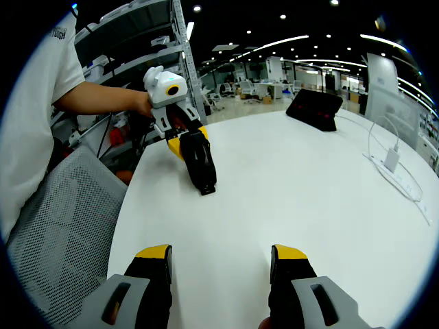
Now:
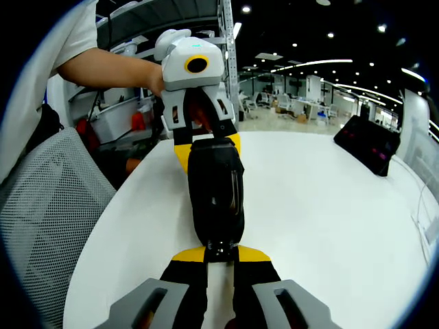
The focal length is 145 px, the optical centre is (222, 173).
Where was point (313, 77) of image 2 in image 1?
[272, 58]
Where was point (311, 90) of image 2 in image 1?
[272, 70]
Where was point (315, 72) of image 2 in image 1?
[274, 53]
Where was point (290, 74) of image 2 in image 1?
[249, 59]
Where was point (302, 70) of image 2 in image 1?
[260, 53]
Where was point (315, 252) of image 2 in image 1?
[269, 181]
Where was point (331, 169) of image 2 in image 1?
[281, 135]
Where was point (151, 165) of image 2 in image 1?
[147, 164]
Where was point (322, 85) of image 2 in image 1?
[283, 64]
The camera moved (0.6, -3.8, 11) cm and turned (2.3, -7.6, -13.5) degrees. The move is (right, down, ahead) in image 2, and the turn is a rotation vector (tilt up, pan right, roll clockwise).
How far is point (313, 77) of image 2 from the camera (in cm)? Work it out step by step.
Match in image 1: (272, 58)
Lens distortion: too large to triangulate
Depth by eye ~ 370.3 cm
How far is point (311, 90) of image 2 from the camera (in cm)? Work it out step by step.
Match in image 1: (272, 70)
Lens distortion: too large to triangulate
Depth by eye ~ 395.3 cm
